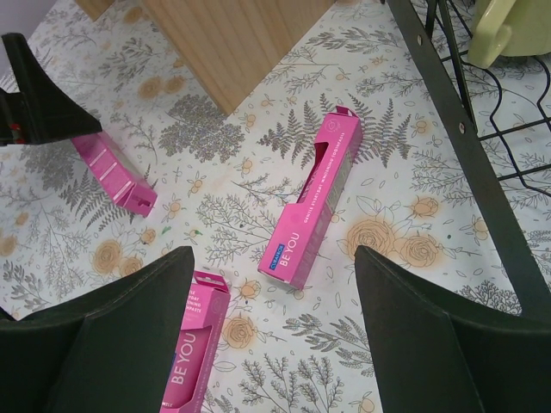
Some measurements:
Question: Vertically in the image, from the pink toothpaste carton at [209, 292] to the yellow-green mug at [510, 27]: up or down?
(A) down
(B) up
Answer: B

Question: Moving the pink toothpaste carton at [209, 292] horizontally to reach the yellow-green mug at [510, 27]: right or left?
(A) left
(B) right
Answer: B

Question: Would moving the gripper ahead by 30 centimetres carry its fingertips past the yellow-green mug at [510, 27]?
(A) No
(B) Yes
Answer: B

